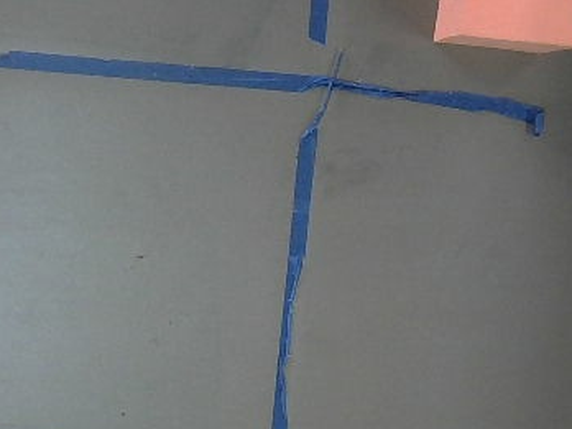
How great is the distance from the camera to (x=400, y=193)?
0.447 metres

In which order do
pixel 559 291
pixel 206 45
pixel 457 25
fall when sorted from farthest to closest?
pixel 559 291 → pixel 206 45 → pixel 457 25

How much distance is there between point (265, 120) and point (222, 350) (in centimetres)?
14.0

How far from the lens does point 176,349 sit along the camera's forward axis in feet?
1.505

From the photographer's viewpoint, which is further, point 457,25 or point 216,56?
point 216,56

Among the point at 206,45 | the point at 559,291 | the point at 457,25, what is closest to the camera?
the point at 457,25

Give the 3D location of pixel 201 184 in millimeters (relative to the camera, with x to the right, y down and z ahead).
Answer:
(-49, -17, 443)

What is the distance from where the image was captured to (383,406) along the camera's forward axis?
46.8cm

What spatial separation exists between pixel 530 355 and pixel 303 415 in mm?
143

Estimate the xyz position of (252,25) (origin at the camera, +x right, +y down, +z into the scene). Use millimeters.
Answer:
(-19, -105, 430)

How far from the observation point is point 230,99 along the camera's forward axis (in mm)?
436

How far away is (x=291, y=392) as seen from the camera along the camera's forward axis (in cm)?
46.5

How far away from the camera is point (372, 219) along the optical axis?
1.473ft

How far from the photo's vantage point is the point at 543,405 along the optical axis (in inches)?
18.50

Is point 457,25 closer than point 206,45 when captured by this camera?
Yes

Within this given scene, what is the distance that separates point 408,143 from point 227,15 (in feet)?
0.411

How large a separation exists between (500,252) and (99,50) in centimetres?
26.0

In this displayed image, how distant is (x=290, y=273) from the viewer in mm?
453

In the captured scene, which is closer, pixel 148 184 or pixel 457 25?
pixel 457 25

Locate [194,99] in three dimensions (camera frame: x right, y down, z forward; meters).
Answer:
(-0.052, -0.065, 0.435)

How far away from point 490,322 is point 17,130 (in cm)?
30.0

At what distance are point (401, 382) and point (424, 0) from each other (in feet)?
0.737

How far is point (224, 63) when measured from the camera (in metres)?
0.433
